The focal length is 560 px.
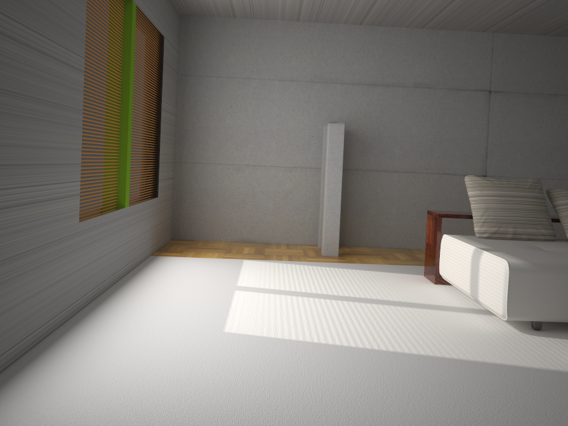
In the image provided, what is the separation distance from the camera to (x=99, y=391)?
2837 mm

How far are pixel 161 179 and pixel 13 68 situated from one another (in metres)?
4.12

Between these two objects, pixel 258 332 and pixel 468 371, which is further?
pixel 258 332

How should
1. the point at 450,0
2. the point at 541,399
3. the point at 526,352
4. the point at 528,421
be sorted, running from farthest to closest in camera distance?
the point at 450,0
the point at 526,352
the point at 541,399
the point at 528,421

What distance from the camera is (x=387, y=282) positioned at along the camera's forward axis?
5691 mm

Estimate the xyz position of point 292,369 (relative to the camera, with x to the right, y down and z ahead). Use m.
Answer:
(0.05, 0.88, 3.23)

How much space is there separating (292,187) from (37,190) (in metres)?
4.90

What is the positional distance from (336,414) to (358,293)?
2503mm

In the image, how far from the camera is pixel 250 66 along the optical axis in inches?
306

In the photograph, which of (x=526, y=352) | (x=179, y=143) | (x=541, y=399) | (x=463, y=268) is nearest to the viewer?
(x=541, y=399)

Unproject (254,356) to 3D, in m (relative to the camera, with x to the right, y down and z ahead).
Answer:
(-0.17, 0.85, 3.41)

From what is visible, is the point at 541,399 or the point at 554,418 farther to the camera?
the point at 541,399

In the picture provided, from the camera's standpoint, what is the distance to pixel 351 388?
2.98m

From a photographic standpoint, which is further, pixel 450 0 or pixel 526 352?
pixel 450 0

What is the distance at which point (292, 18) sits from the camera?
7.60m

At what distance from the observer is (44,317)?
11.6 feet

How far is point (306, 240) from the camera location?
8031 mm

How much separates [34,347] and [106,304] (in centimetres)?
102

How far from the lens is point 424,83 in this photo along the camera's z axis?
7.85 meters

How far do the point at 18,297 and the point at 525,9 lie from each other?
631 centimetres

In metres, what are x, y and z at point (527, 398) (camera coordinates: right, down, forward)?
(1.26, 0.96, 2.95)

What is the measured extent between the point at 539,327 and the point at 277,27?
535 cm

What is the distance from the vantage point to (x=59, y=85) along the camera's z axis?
3.53 metres
